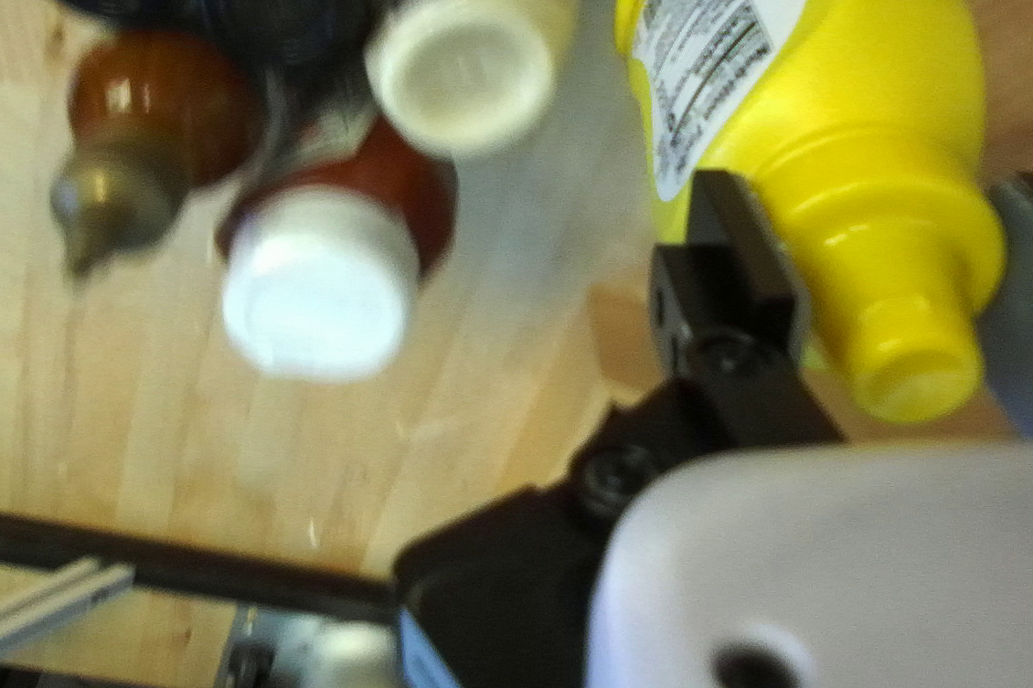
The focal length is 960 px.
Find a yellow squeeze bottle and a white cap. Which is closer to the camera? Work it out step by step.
Yellow squeeze bottle: pixel (795, 34), depth: about 15.9 cm
White cap: pixel (326, 260), depth: about 24.9 cm
Comparison: 15.9 < 24.9
Answer: yellow squeeze bottle
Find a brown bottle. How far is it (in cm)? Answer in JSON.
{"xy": [162, 106], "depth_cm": 25.3}
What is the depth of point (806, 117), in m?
0.150
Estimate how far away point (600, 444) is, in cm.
11.5
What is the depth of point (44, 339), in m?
0.461
